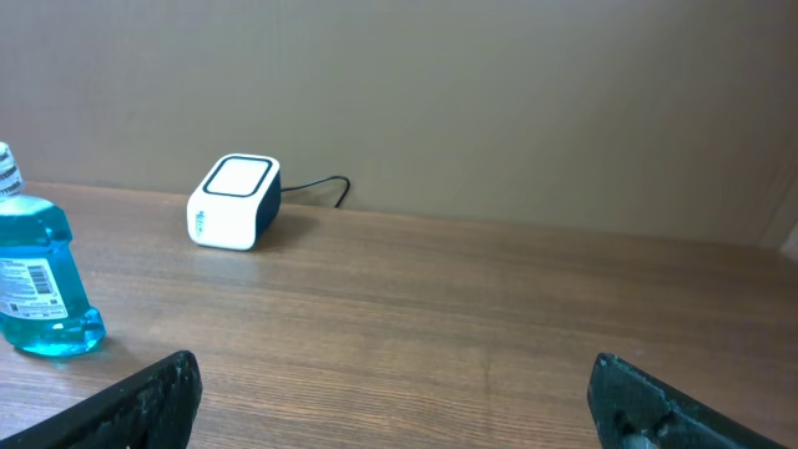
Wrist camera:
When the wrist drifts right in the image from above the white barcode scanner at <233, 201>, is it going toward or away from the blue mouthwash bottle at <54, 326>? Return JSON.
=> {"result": "away from"}
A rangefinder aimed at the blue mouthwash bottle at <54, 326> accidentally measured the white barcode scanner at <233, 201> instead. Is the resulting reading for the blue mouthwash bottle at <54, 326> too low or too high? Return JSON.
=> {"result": "too high"}
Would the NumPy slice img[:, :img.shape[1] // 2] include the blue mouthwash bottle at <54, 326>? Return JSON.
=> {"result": "yes"}
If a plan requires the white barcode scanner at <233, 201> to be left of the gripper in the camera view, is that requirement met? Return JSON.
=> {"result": "yes"}
